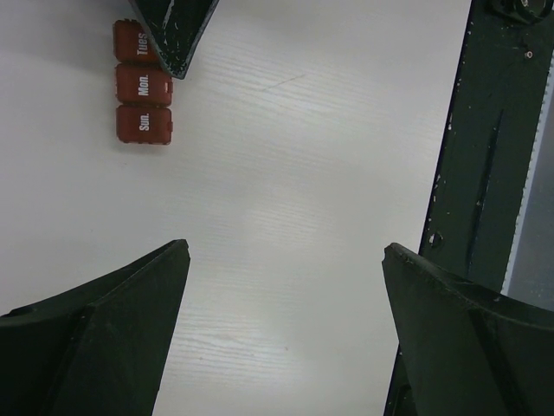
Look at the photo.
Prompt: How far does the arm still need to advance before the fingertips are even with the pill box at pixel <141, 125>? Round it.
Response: approximately 13 centimeters

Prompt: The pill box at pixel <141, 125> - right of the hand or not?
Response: no

